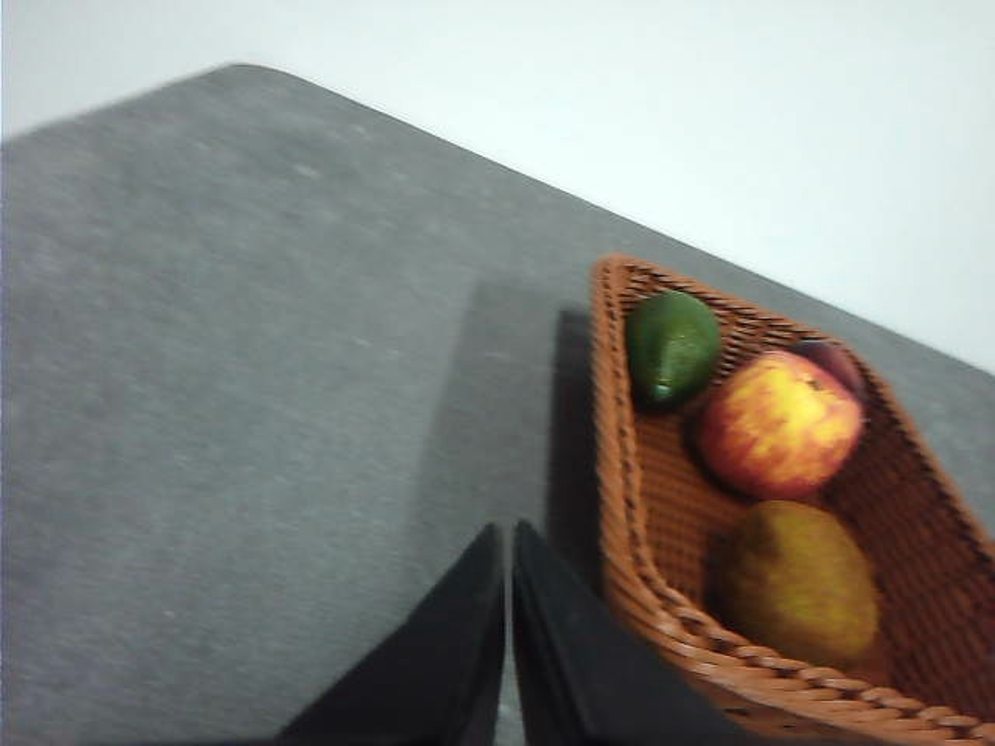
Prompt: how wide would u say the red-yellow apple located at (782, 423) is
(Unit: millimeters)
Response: About 64 mm, judging by the image.

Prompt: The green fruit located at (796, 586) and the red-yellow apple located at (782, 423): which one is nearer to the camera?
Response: The green fruit is nearer the lens.

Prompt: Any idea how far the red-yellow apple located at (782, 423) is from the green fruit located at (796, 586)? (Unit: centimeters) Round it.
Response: My estimate is 9 cm.

